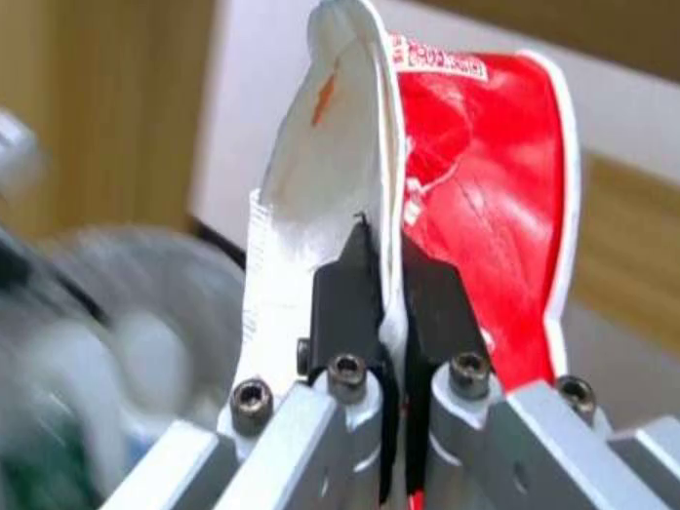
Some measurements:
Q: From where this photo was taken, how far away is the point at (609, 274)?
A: approx. 38.2 centimeters
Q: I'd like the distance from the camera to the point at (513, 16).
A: approx. 47.6 centimeters
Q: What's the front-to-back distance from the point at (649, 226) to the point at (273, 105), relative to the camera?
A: approx. 74.7 centimeters
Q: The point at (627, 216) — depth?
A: approx. 37.0 centimeters
